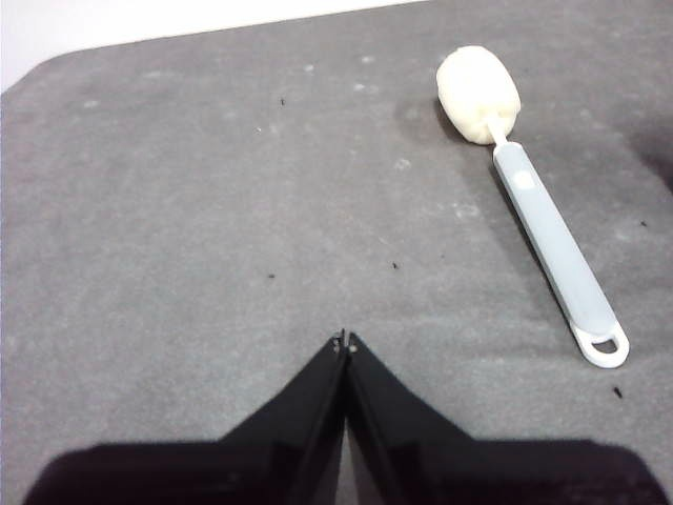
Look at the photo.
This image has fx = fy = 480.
- Do you know how wide the grey handle located at (594, 325) is, in centimetres?
= 1.9
